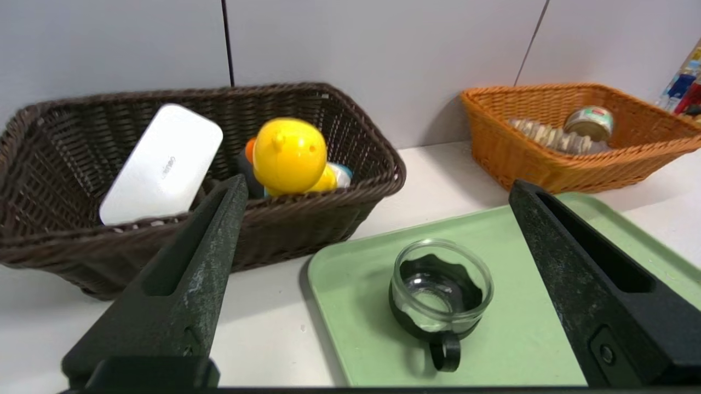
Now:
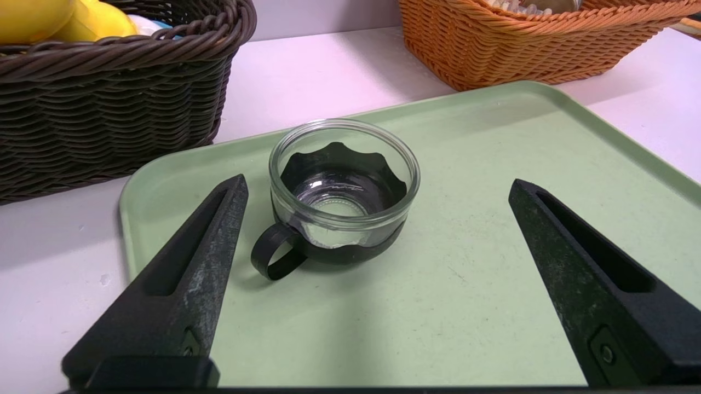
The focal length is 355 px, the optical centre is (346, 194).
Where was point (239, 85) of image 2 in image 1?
hidden
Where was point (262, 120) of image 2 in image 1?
[379, 219]
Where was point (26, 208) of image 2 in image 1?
[245, 277]
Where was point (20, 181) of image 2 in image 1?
[252, 261]
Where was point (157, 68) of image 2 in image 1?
[356, 203]
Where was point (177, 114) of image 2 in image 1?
[348, 223]
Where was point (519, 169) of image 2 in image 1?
hidden
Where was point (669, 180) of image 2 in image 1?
[697, 280]
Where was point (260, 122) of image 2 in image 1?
[378, 221]
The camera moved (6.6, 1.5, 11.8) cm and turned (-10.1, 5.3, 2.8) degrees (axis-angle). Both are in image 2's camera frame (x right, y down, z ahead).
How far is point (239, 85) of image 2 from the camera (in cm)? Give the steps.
Same point in image 1: hidden, so can't triangulate
Estimated depth ≈ 31.3 cm
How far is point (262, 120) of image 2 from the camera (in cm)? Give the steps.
Same point in image 1: (379, 219)
Lens distortion: small
Corrected for the turn = (379, 219) rotated by (10.1, -5.3, -2.8) degrees = (346, 155)
Shift in x = 346 - 262 = 84 px
Pixels from centre = 346 - 346 = 0 px
Depth = (focal length * move right - pixels from centre * move ahead) / shift = (355 * 6.6 - 0 * 11.8) / 84 = (2343 - 0) / 84 = 2343 / 84 = 27.9 cm
